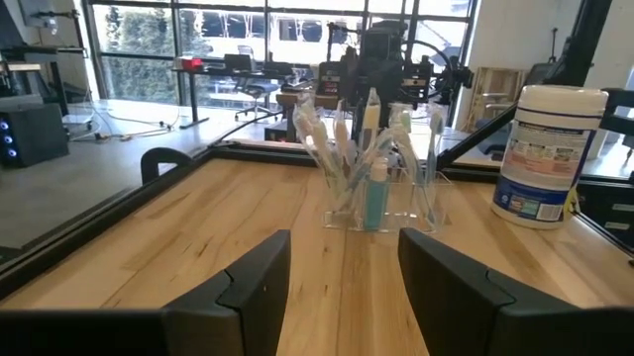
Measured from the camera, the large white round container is 0.442 m away.
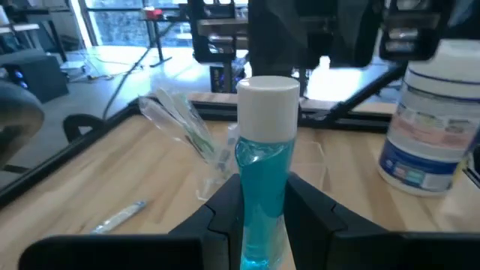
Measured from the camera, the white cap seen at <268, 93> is 0.079 m away.
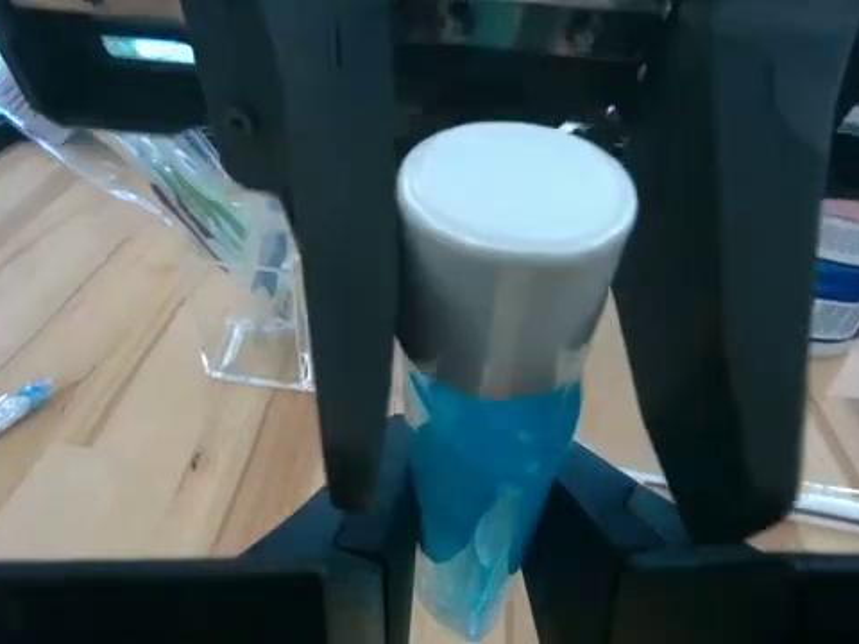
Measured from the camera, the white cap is 0.057 m away.
